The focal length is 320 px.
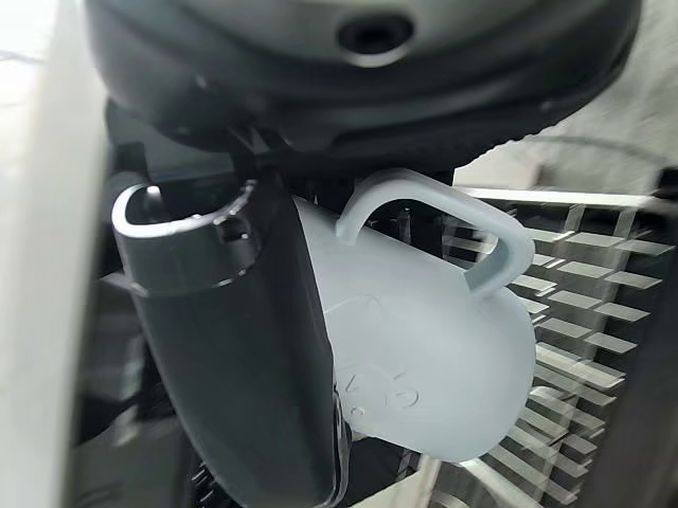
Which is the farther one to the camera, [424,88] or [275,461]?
[275,461]

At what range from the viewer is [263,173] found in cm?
6.1

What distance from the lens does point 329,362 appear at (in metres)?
0.080

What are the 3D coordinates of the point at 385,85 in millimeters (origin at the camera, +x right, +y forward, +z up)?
(7, 47, 26)

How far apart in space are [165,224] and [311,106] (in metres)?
0.031

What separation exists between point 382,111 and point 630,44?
1.52 inches

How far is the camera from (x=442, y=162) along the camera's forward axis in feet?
0.254

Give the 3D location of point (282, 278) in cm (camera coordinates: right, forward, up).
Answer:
(-1.2, 6.4, -0.3)

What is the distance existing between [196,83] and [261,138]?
12 millimetres

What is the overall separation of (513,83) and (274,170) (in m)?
0.043

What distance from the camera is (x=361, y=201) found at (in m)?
0.087

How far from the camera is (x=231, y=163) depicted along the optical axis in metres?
0.058

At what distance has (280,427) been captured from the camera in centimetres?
7.1

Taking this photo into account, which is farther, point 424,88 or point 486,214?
point 486,214

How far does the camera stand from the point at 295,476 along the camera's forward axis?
7.6cm

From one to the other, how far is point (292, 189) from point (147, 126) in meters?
0.037

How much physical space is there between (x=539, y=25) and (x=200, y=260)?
0.195 feet

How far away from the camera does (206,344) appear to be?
61 mm

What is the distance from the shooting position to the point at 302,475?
7.7cm

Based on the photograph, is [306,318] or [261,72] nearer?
[261,72]

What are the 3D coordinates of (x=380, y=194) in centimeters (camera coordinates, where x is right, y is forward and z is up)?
(1.1, 8.4, 1.8)
